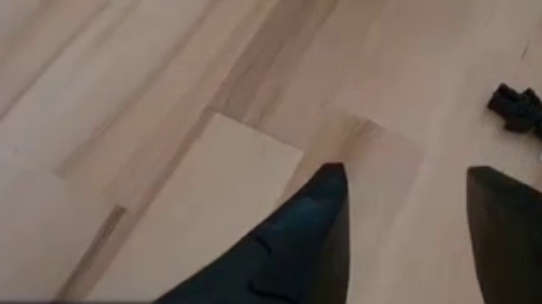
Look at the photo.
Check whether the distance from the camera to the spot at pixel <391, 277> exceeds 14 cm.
Yes
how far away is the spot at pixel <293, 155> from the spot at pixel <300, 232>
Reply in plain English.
Around 15.5 cm.
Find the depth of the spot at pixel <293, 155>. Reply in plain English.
Roughly 23.3 cm from the viewpoint.
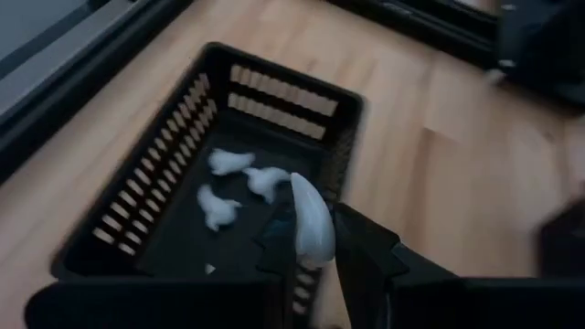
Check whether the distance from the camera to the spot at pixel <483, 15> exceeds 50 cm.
No
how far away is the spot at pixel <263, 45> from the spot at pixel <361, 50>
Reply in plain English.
Around 9.8 cm.
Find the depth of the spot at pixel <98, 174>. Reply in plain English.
Roughly 19.4 cm from the viewpoint.
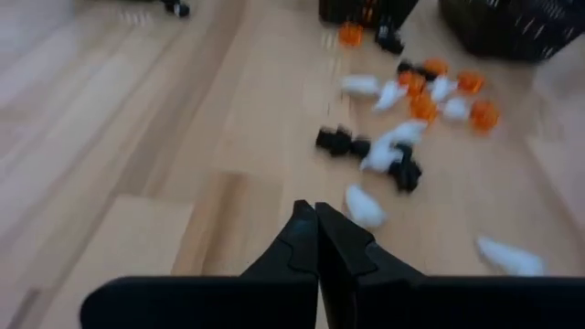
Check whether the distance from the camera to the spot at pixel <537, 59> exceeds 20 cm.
Yes
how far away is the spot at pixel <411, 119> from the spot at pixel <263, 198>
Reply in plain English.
Around 13.5 cm.
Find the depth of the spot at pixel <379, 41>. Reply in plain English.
Roughly 29.6 cm from the viewpoint.
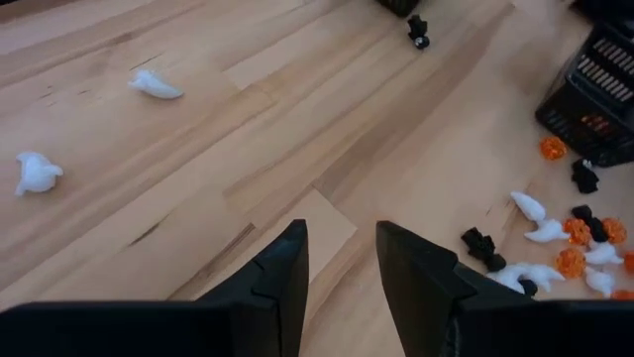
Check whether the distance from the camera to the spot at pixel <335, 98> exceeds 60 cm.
No
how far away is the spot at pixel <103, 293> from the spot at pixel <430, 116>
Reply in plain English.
Around 28.0 cm.
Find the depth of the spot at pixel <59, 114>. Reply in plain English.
Roughly 20.7 cm from the viewpoint.
